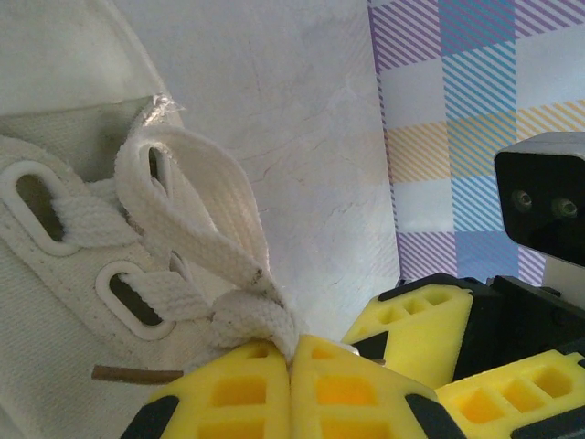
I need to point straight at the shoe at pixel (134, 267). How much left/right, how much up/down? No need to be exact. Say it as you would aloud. left four centimetres, up two centimetres
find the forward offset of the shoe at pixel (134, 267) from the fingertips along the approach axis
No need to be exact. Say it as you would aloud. one centimetre
